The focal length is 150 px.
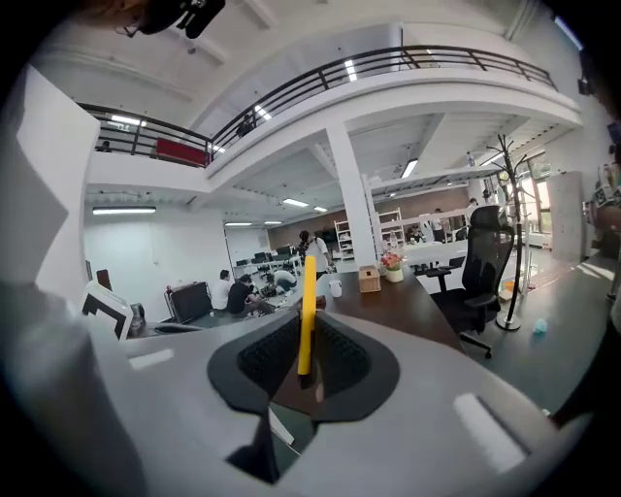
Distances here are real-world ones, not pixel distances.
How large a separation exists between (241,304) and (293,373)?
2.31 meters

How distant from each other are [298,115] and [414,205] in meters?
4.72

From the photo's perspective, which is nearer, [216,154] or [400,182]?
[400,182]

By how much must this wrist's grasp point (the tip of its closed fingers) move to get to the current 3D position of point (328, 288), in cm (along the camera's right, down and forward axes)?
(14.4, 27.7, 92.5)

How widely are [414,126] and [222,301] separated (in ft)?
14.54

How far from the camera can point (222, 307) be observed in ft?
8.09

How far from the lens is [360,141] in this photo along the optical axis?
195.0 cm

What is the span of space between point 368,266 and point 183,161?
3.30 m

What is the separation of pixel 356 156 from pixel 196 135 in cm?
319.2

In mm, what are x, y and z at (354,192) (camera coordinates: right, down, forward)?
(430, -485, 1325)

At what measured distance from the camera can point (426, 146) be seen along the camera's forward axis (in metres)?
1.79

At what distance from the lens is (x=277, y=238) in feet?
18.96

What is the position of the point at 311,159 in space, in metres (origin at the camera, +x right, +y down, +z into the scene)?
(0.043, -1.486, 2.393)

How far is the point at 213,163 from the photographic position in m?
1.98

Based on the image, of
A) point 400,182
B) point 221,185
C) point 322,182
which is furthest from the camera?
point 322,182

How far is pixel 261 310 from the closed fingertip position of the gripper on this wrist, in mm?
2752

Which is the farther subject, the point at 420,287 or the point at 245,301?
the point at 245,301

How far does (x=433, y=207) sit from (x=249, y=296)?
19.242 feet

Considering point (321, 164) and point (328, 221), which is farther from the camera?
point (328, 221)

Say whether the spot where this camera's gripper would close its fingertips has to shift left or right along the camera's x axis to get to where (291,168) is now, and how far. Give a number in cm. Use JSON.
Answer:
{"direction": "left", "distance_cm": 32.9}

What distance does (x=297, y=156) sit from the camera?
2.20 m

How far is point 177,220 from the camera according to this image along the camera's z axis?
100.84 inches

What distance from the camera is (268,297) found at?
3.73 meters

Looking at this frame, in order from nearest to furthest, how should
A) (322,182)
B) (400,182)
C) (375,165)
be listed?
(400,182)
(375,165)
(322,182)

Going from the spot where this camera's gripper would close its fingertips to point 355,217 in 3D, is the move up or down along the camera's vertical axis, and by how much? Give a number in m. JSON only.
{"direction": "up", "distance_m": 0.298}

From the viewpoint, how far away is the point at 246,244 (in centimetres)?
527.9

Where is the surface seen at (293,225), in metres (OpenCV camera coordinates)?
(-0.610, -0.674, 5.509)
